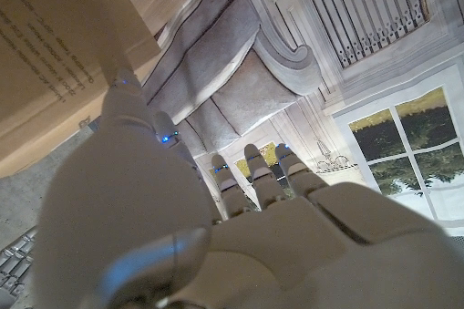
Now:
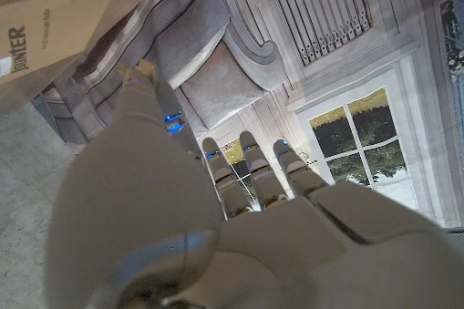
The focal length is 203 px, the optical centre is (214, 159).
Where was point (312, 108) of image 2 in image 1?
[352, 112]
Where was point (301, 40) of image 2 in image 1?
[339, 42]
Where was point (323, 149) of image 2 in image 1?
[364, 153]
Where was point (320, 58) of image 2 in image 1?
[362, 60]
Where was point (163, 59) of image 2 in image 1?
[194, 72]
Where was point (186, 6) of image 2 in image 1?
[214, 19]
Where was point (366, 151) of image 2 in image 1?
[416, 155]
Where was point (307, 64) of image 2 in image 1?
[347, 66]
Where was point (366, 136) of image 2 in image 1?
[418, 139]
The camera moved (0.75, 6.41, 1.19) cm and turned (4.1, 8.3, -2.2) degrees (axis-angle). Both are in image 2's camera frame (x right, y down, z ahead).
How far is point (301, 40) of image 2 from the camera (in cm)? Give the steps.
Match in image 1: (339, 42)
Lens distortion: small, but non-square pixels can throw off triangulation
Depth ~ 46.2 cm
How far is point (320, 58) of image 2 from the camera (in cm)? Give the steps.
Match in image 1: (362, 60)
Lens distortion: small, but non-square pixels can throw off triangulation
Depth ~ 46.6 cm
